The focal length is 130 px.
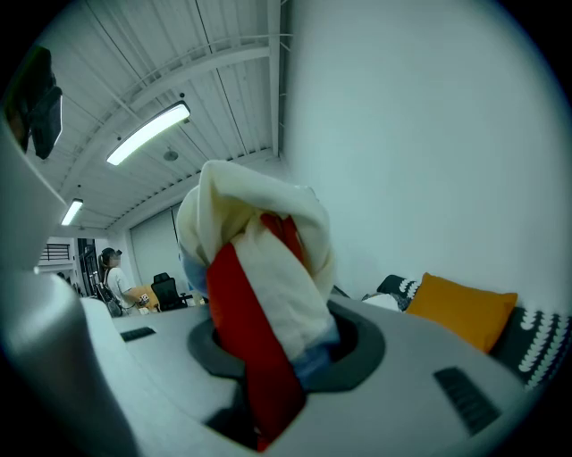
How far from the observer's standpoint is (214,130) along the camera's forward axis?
166.6 cm

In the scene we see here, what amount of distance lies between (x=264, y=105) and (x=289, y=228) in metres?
2.38

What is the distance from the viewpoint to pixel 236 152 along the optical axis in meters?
2.34

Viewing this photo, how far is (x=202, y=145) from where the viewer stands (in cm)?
180.7

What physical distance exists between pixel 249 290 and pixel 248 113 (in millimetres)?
2410

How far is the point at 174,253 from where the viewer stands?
227.4cm

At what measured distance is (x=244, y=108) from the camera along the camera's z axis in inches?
59.10

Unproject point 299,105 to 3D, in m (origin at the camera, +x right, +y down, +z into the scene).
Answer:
(0.131, -1.346, 1.173)

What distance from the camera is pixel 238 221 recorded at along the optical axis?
78mm

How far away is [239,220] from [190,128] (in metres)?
2.38

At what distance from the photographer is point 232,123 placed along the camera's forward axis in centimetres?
168.1

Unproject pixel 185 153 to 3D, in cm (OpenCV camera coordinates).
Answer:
(-174.6, -125.5, 178.3)

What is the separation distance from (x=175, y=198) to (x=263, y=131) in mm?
2250

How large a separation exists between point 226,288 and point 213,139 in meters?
2.59

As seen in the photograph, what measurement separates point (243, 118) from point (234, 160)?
1.01 metres

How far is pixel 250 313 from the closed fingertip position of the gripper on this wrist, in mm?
48

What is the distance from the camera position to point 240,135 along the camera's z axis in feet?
6.51

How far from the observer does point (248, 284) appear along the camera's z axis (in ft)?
0.21

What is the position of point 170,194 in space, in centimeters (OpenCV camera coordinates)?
(-254.5, -72.2, 230.3)
